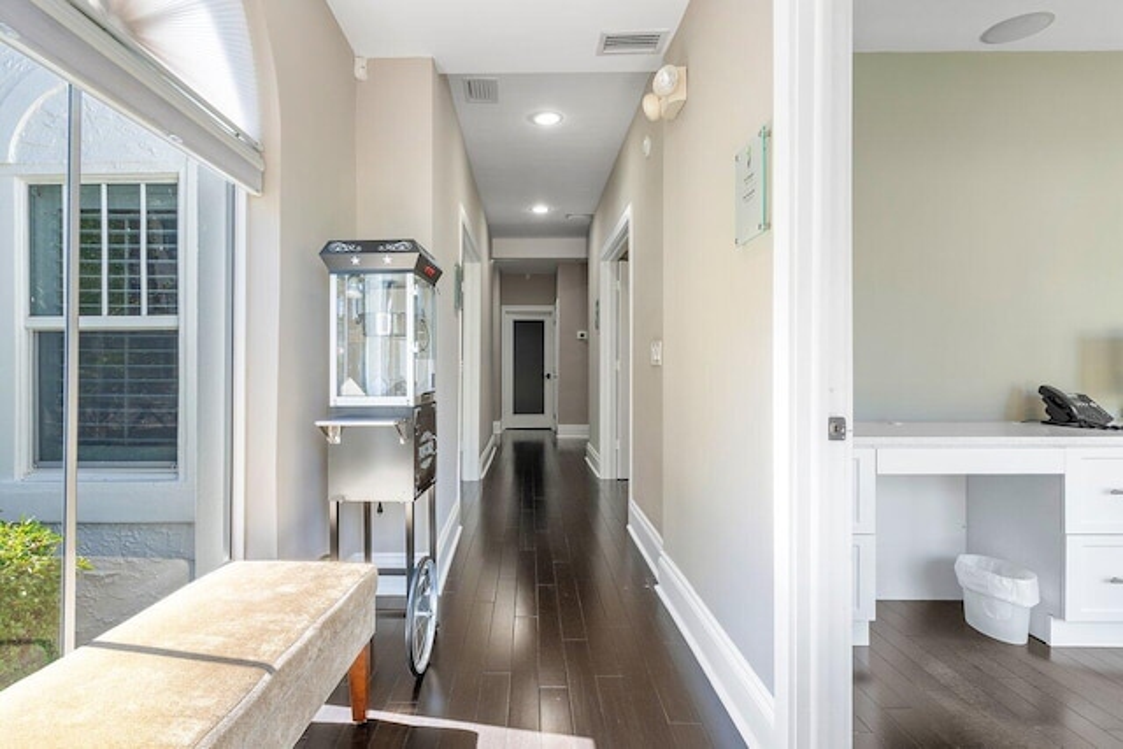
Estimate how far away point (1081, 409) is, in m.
2.44
